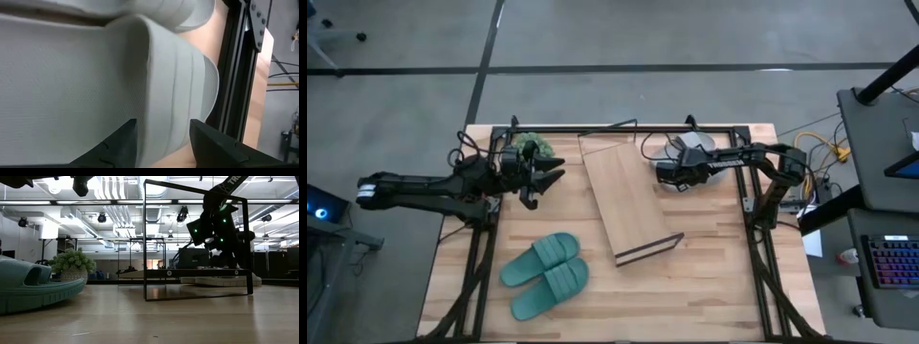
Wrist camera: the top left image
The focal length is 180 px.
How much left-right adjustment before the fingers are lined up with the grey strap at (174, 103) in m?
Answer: 0.006 metres right
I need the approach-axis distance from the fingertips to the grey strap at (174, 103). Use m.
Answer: 0.019 metres
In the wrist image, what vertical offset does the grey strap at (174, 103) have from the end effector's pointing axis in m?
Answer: 0.007 metres up
